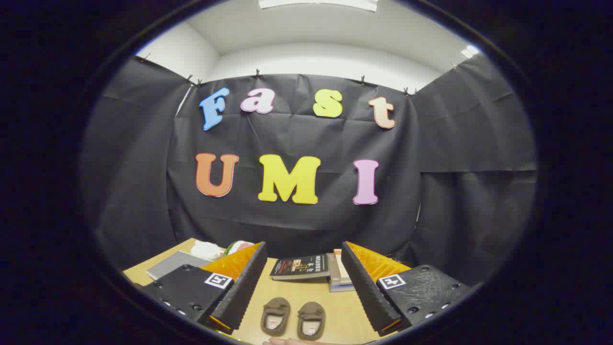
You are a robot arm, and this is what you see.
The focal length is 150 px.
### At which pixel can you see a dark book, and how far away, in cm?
(300,266), 56.9 centimetres

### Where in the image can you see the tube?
No tube visible.

